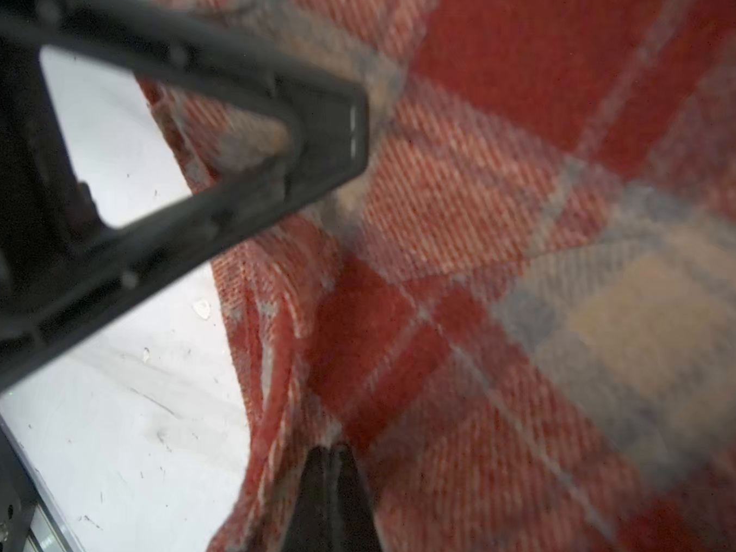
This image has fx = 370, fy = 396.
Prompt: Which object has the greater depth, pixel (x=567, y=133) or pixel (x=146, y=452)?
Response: pixel (x=146, y=452)

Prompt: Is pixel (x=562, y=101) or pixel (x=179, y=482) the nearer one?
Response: pixel (x=562, y=101)

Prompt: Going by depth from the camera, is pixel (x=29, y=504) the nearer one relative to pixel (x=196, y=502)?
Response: no

